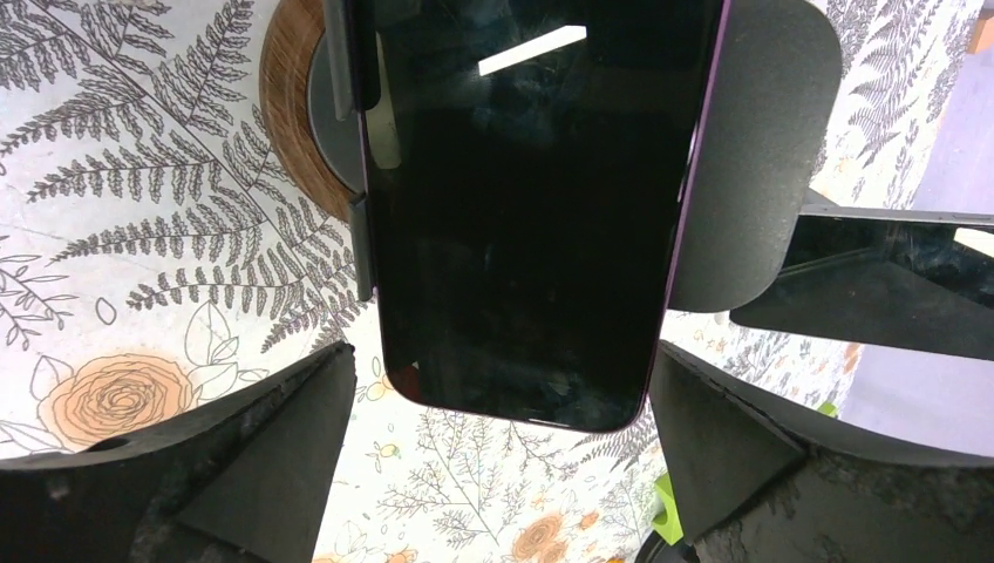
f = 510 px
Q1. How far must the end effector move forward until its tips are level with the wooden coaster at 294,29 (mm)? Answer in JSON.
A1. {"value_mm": 66}

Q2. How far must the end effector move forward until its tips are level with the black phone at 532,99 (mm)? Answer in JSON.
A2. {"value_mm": 9}

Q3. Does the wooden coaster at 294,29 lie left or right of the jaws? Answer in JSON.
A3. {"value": "left"}

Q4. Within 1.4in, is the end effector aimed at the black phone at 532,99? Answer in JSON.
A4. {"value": false}

